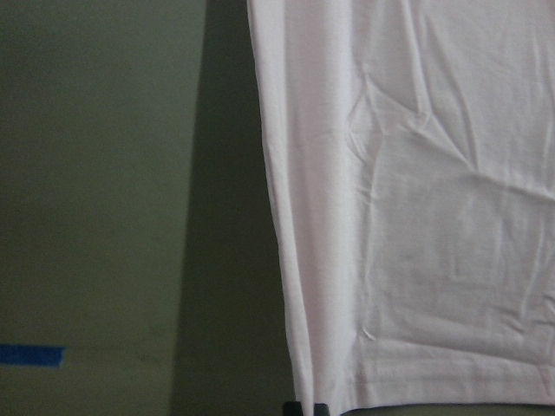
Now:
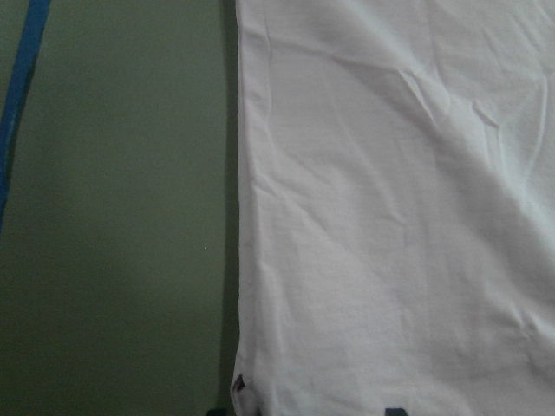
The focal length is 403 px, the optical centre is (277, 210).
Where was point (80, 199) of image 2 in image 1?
out of view
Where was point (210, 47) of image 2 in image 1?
out of view
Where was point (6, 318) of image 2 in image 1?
out of view
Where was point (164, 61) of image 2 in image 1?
out of view
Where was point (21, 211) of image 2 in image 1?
out of view
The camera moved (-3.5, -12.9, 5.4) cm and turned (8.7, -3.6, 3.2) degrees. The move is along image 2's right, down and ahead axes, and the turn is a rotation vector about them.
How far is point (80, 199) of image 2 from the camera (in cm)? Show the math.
Same point in image 1: out of view, so can't triangulate
Depth by eye ≈ 18.6 cm
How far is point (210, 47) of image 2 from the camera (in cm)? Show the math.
Same point in image 1: out of view, so can't triangulate
Depth by eye ≈ 21.0 cm
